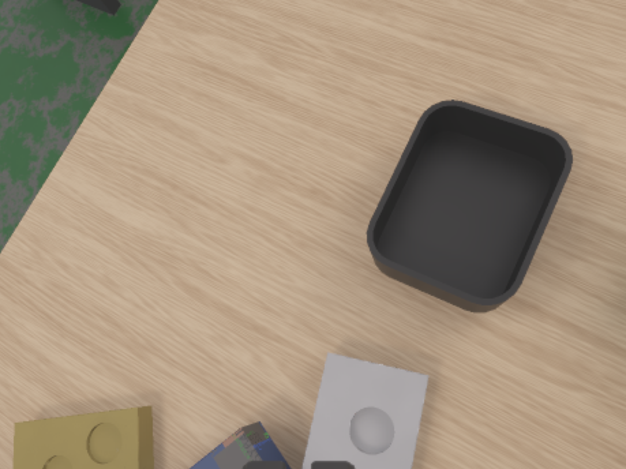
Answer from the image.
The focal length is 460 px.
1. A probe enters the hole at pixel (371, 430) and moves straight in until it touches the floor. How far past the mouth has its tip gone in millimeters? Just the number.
6
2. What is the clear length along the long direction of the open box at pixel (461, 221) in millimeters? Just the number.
102
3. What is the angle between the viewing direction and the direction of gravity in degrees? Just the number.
21
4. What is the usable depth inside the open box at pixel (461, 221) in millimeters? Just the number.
30
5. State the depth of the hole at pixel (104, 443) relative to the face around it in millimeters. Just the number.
3
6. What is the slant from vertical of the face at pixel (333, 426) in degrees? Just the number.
90
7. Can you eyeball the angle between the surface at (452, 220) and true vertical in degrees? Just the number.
90
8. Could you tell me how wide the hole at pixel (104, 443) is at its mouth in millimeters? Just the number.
25
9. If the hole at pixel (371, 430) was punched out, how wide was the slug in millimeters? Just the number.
26
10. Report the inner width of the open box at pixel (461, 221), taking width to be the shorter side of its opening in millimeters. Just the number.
83
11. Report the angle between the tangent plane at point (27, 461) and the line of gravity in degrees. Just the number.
90
